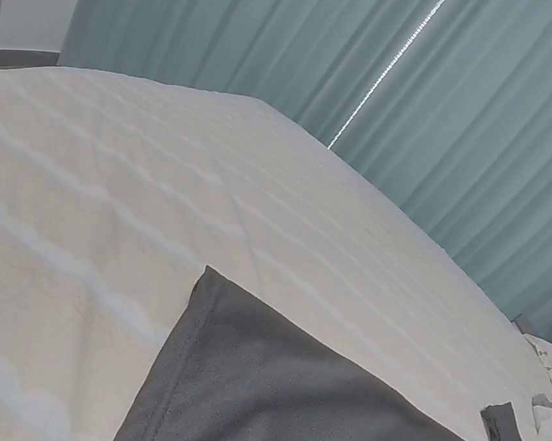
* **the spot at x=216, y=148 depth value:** 48.3 centimeters
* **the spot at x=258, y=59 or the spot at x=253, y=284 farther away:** the spot at x=258, y=59
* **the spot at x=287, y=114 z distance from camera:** 163.5 centimeters
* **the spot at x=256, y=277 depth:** 27.1 centimeters
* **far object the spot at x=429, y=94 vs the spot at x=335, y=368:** the spot at x=429, y=94
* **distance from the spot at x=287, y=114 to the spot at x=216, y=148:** 122.6 centimeters
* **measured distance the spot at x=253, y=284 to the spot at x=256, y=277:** 1.3 centimeters
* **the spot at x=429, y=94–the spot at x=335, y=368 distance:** 148.2 centimeters
